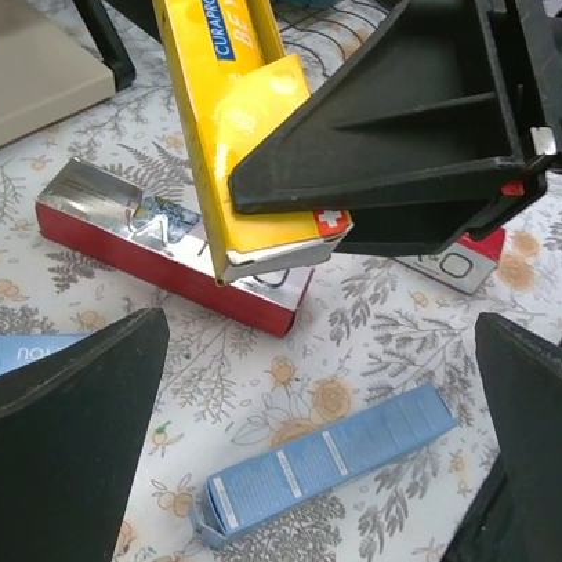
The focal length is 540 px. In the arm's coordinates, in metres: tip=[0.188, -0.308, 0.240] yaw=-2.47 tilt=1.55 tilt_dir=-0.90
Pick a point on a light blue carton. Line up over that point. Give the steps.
Light blue carton: pixel (267, 485)
Where the gripper would land: (224, 495)
Error right in the image ≈ 0.022 m
Error up in the image ≈ 0.007 m
Image right, in the arm's axes = (cos(yaw), sin(yaw)) = (cos(-2.47), sin(-2.47)) = (-0.783, -0.622)
Image up, in the arm's axes = (-sin(yaw), cos(yaw)) = (0.622, -0.783)
Move = error right × image right + error up × image up = 0.022 × (-0.783, -0.622) + 0.007 × (0.622, -0.783) = (-0.013, -0.019) m
Target = tip + move = (0.188, -0.308) + (-0.013, -0.019) = (0.175, -0.327) m
Distance to move = √((-0.013)² + (-0.019)²) = 0.023 m
Lined up already (within 0.02 m)? 0.023 ≥ 0.02, so no
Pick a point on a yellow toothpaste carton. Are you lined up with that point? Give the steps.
Yellow toothpaste carton: pixel (239, 84)
Where the gripper would land: (224, 495)
Error right in the image ≈ -0.033 m, after correcting for the viewing angle (in raw pixels, the point is right of the landing spot)
Error up in the image ≈ 0.065 m
Image right, in the arm's axes = (cos(yaw), sin(yaw)) = (cos(-2.47), sin(-2.47)) = (-0.783, -0.622)
Image up, in the arm's axes = (-sin(yaw), cos(yaw)) = (0.622, -0.783)
Move = error right × image right + error up × image up = -0.033 × (-0.783, -0.622) + 0.065 × (0.622, -0.783) = (0.066, -0.030) m
Target = tip + move = (0.188, -0.308) + (0.066, -0.030) = (0.254, -0.338) m
Distance to move = √(0.066² + (-0.030)²) = 0.072 m
Lined up (within 0.02 m)? 0.072 ≥ 0.02, so no
